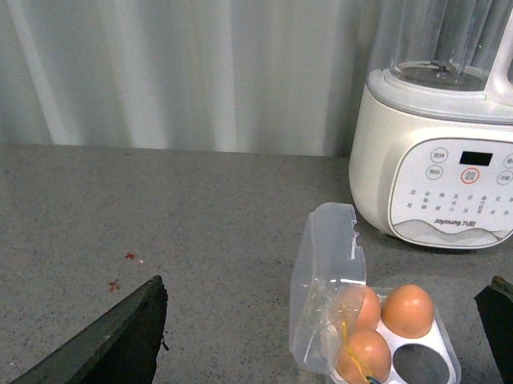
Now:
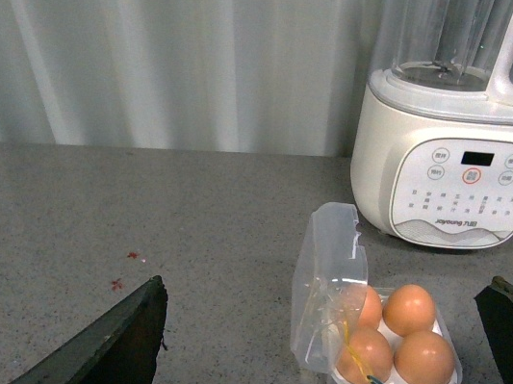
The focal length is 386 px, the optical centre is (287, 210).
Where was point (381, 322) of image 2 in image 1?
[380, 323]
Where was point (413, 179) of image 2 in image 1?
[411, 179]
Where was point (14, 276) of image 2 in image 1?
[11, 277]
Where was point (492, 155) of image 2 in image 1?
[490, 155]
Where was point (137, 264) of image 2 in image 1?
[134, 265]
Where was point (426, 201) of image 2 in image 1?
[425, 201]
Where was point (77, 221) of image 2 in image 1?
[74, 222]
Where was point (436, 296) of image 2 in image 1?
[435, 296]
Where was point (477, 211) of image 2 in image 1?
[476, 210]
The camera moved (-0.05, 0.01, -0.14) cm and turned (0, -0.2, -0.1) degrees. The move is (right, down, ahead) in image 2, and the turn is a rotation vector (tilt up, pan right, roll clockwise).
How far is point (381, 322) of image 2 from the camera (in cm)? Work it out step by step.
In image 1: (380, 323)
Lens distortion: small
Corrected for the turn = (380, 323) rotated by (0, 0.2, 0.1) degrees = (381, 323)
Shift in y = 323 − 322 = 1 px, too small to triangulate
Estimated depth ≈ 32.9 cm
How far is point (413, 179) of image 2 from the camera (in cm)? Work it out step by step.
In image 1: (411, 179)
Lens distortion: small
Corrected for the turn = (411, 179) rotated by (0, 0.2, 0.1) degrees = (413, 179)
Shift in x = 413 − 413 = 0 px, too small to triangulate
Estimated depth ≈ 40.4 cm
